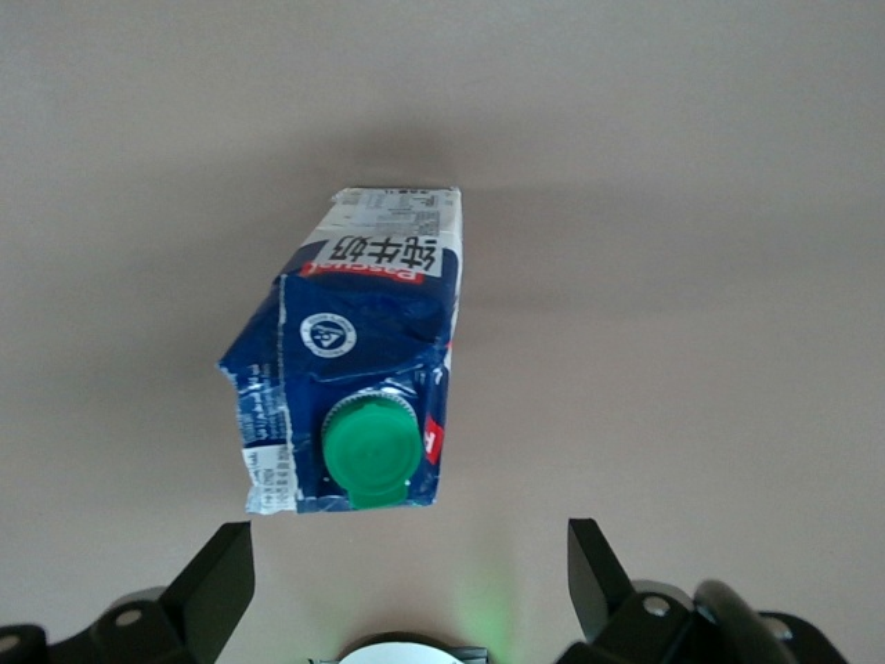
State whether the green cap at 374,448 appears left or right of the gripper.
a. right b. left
b. left
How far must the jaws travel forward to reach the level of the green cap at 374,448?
0.006 m.
